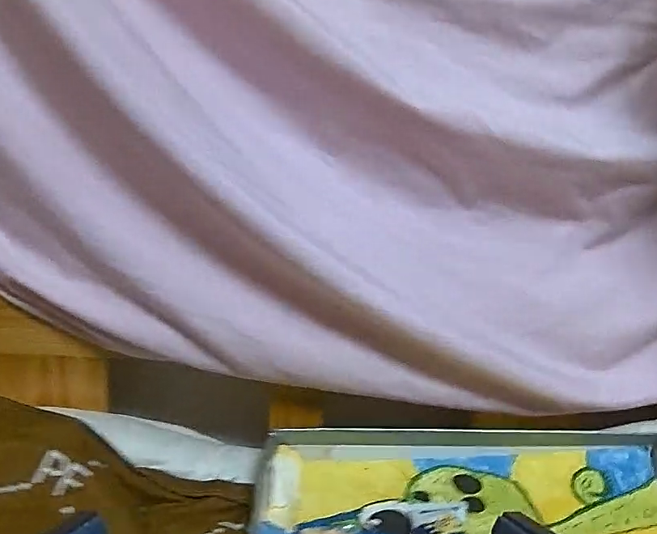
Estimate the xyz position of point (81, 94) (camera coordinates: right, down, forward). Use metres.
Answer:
(-0.183, -0.137, 0.418)

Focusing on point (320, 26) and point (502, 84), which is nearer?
point (320, 26)

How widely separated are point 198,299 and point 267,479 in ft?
0.477

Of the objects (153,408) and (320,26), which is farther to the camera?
(153,408)

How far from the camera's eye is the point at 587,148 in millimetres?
512

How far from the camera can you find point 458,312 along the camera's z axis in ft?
1.587

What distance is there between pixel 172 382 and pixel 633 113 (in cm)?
52.2

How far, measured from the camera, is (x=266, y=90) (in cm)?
47.9

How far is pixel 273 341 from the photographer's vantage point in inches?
18.10

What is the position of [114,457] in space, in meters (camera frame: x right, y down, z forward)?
(-0.158, 0.137, 0.406)

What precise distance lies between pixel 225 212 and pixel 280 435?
0.594 feet

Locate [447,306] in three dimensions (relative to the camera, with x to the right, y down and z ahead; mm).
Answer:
(96, 30, 482)

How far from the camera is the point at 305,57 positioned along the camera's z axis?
1.522 ft

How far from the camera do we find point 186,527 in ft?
1.292

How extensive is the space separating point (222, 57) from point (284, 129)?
3.16 inches

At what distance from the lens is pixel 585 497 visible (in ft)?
1.426

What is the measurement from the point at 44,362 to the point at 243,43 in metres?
0.311

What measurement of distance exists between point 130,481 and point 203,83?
0.316m

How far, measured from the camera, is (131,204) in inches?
17.42

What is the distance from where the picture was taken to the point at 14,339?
0.454 meters
